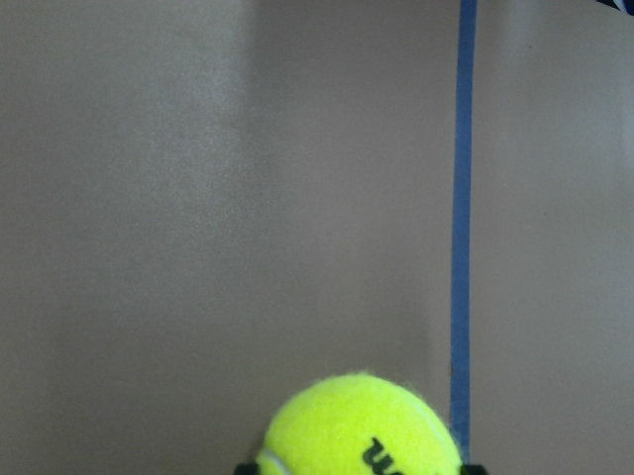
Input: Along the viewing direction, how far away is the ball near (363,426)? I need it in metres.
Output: 0.136 m.
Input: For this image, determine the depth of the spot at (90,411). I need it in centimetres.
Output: 15.9 cm.
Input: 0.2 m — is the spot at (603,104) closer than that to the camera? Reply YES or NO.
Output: NO.
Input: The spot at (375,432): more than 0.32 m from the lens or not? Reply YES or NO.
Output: NO.
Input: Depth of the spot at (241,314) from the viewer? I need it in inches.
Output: 7.2 in.
